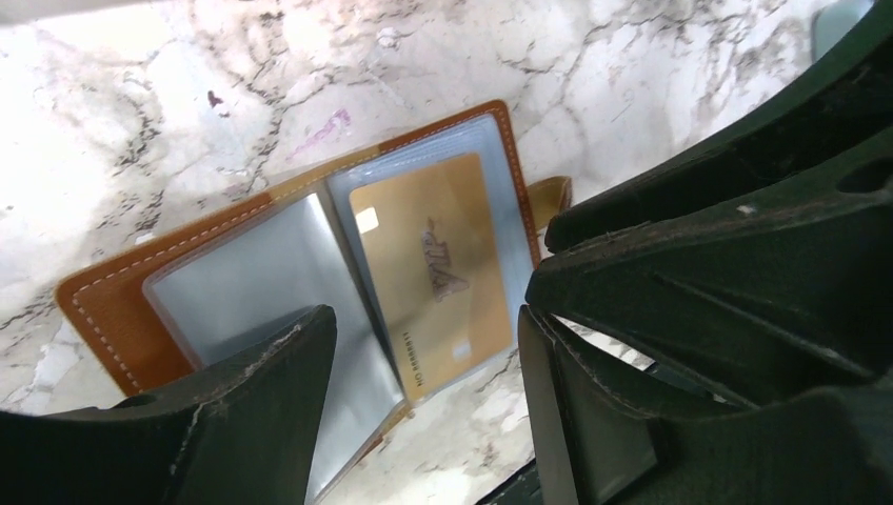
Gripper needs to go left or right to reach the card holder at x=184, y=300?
Left
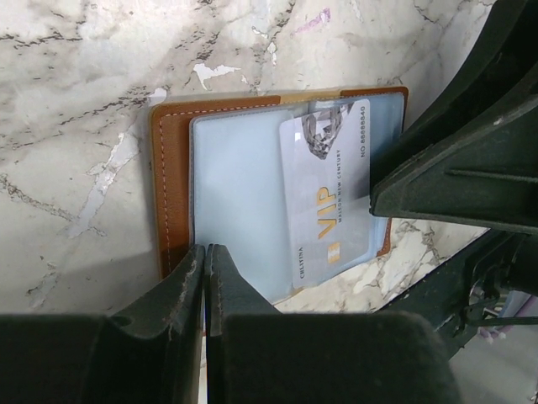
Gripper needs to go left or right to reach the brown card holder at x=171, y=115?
Left
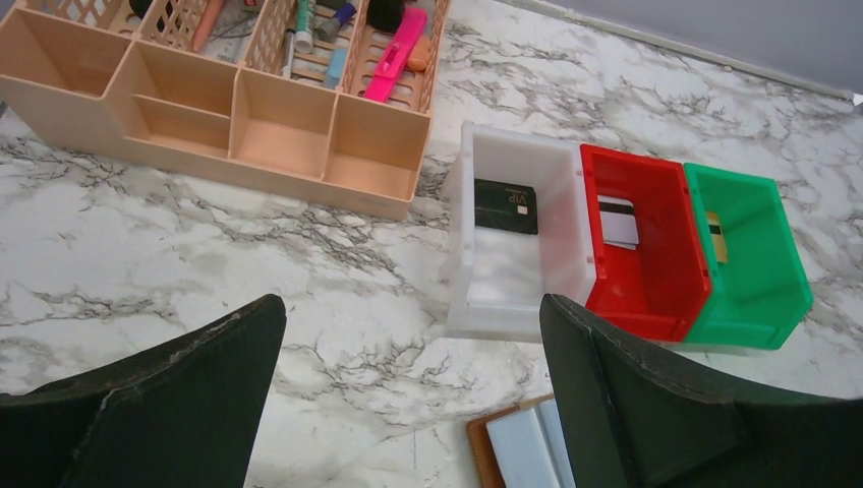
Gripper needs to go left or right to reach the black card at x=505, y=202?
Right
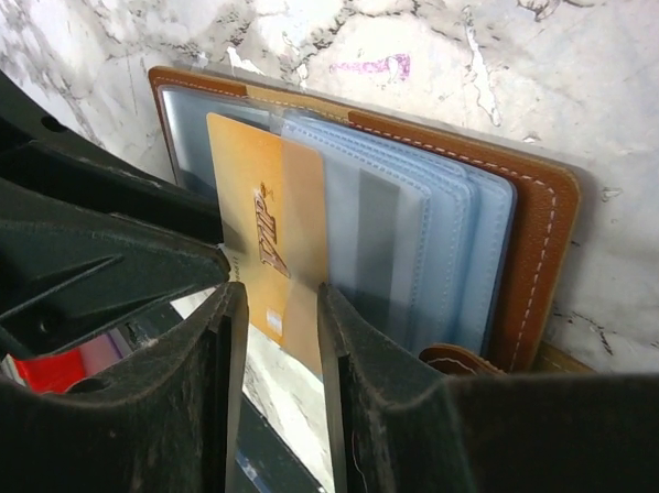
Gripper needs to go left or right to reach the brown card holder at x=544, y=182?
Right
